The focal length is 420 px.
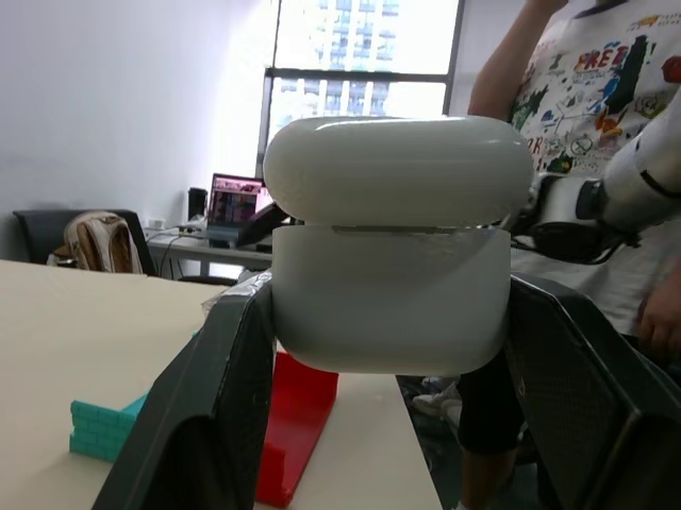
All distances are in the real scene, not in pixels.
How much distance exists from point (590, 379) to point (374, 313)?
0.040 m

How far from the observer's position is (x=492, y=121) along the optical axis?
8.0 centimetres

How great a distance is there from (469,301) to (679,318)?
65.2 cm

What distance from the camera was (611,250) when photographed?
370 millimetres

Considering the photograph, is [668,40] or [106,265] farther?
[106,265]

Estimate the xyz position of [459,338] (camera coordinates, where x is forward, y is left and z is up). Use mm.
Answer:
(86, -24, -16)

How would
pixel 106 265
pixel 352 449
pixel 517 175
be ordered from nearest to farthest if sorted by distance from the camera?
pixel 517 175
pixel 352 449
pixel 106 265

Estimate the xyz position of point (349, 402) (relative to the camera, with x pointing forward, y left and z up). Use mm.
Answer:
(411, -10, -141)

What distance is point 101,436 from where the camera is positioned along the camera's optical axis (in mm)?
277

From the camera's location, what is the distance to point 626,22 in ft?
2.206

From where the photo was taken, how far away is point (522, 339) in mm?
85

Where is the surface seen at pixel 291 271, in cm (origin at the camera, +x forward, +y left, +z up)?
(9.0, 1.0, -0.3)

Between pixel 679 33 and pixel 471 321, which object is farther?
pixel 679 33

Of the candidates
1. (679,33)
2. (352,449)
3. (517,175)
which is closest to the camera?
(517,175)

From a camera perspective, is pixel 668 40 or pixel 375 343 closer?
pixel 375 343

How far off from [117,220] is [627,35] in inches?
46.51

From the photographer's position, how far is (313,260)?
0.289 ft

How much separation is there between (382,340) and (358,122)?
1.73 inches

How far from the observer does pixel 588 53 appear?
69.9 cm

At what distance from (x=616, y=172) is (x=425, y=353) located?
0.313m

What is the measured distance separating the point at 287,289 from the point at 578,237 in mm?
344

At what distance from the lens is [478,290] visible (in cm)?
8.6

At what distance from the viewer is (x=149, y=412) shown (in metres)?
0.061
